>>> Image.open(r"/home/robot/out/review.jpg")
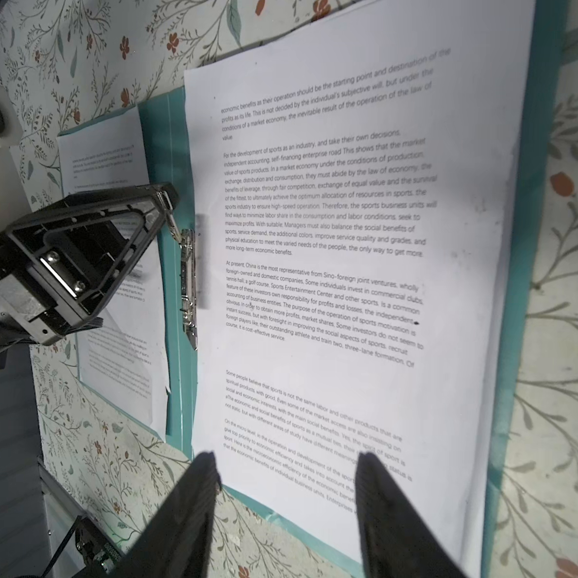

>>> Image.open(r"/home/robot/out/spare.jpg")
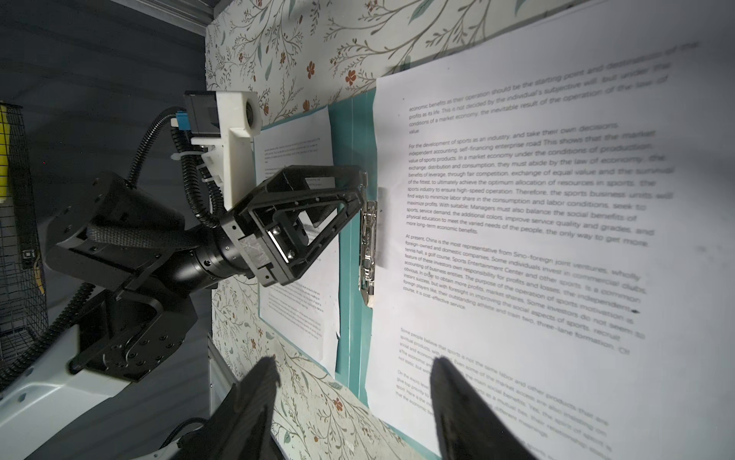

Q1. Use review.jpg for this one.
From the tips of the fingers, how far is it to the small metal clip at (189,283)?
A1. 194 mm.

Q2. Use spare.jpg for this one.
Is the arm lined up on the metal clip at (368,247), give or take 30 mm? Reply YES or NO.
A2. NO.

